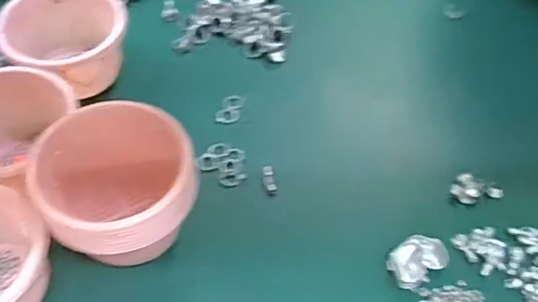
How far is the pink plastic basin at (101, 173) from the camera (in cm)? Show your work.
Opposite edges: (25, 183), (198, 183)
Physical size ≈ 17.4 cm
Apparent size = 198 - 25 = 173 px
Focal length ≈ 550 px
Depth = focal length * physical size / apparent size = 550 * 17.4 / 173 = 55.3 cm
